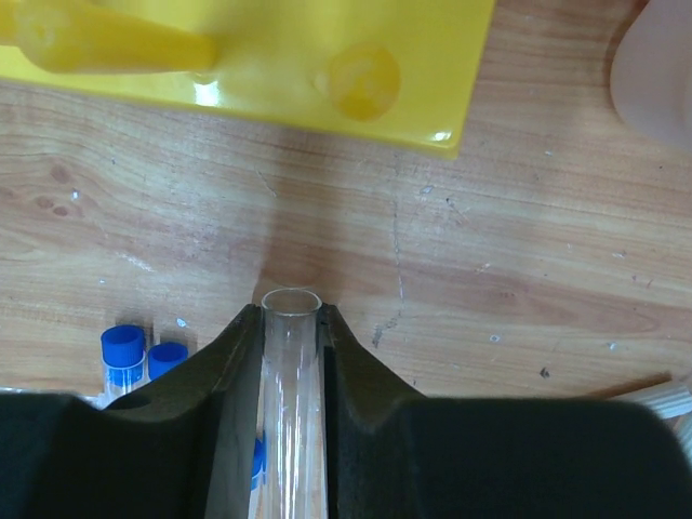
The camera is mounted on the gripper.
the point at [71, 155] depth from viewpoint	0.129 m
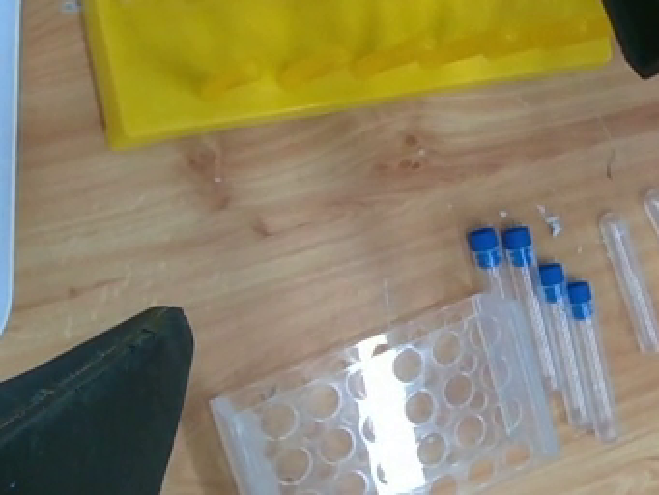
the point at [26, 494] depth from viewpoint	0.097 m
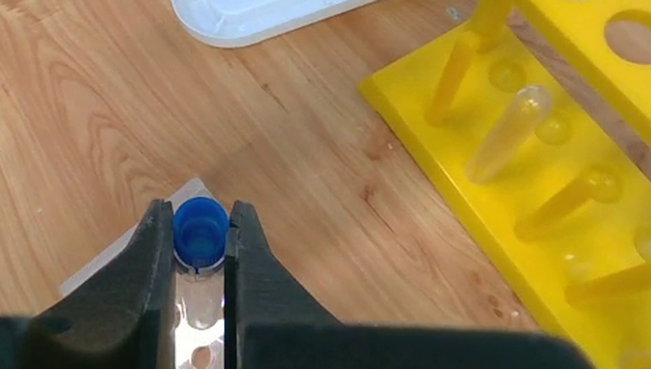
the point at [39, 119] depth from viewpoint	0.296 m
